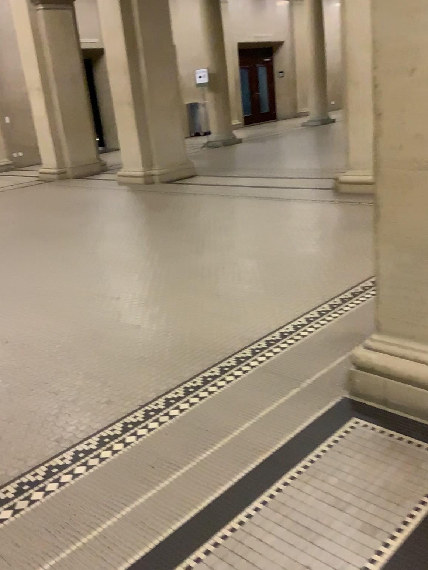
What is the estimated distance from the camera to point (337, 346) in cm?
311

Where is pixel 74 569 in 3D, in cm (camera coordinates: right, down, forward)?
(-42, 87, 178)

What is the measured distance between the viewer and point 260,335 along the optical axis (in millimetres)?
3317

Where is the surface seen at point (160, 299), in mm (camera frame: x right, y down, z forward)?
(-369, 98, 4037)

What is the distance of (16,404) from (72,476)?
0.74 metres

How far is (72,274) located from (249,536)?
3334 millimetres

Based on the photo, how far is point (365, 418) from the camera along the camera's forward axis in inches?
95.4

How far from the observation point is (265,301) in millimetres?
3790

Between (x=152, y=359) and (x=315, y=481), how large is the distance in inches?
51.8

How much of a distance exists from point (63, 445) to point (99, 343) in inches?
41.5

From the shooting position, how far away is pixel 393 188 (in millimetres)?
2257

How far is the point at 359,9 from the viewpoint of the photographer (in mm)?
4812

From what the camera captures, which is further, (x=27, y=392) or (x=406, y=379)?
(x=27, y=392)

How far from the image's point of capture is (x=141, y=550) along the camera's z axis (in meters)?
1.83

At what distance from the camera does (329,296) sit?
148 inches

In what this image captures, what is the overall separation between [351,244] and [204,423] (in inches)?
108

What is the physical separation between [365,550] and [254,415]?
864 mm

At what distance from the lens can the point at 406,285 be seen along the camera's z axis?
2355 mm

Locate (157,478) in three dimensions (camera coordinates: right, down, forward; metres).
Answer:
(-0.21, 0.72, 2.16)
